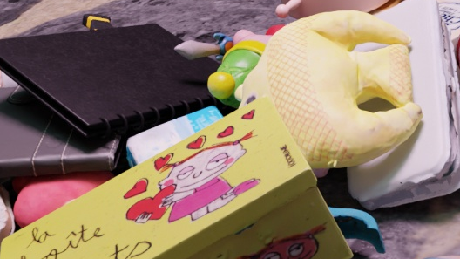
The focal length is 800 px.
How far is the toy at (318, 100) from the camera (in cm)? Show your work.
Edge pixels: (236, 90), (412, 89)
True span ≈ 14.4 cm
Span in the image = √((412 - 236)² + (90 - 89)²) = 176 px
Depth = focal length · true span / span in the image = 800 · 14.4 / 176 = 65.5 cm
